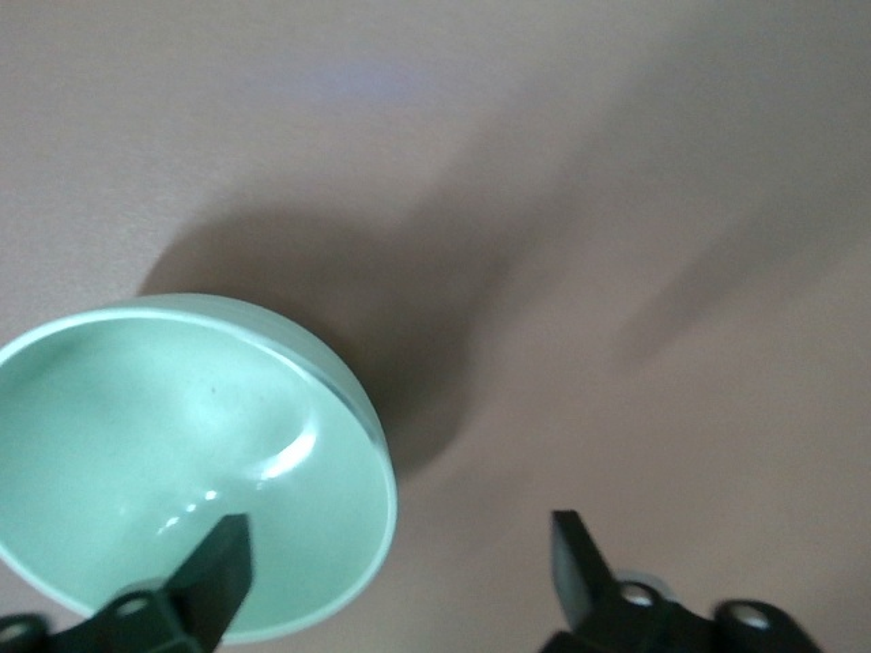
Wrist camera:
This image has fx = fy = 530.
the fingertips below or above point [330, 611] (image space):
above
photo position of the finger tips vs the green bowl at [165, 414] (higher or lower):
lower
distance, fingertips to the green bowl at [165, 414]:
10.3 centimetres
